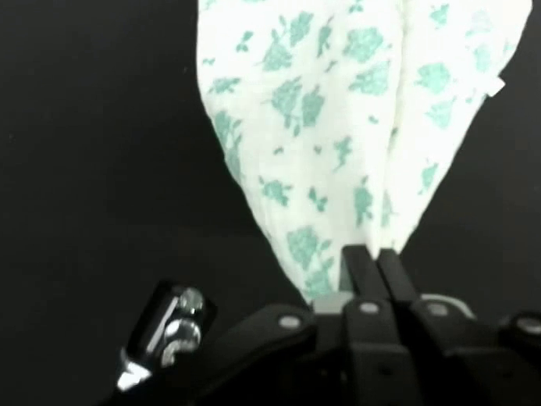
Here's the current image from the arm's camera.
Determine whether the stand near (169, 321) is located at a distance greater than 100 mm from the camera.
yes
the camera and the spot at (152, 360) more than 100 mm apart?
yes
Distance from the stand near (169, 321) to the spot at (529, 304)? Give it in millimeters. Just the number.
321
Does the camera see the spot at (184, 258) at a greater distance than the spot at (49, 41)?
yes
